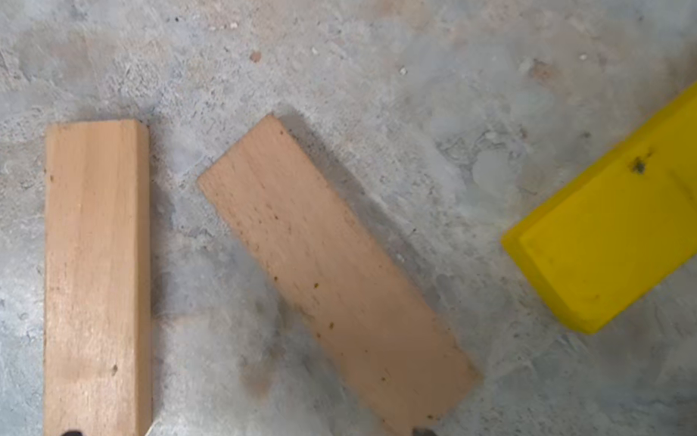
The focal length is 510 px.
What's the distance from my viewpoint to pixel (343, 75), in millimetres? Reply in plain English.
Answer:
Roughly 163 mm.
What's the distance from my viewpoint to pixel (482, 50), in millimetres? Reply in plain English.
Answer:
Roughly 168 mm.
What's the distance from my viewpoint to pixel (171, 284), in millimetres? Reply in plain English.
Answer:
Roughly 158 mm.
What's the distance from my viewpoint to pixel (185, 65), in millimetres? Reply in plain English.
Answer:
Roughly 158 mm.
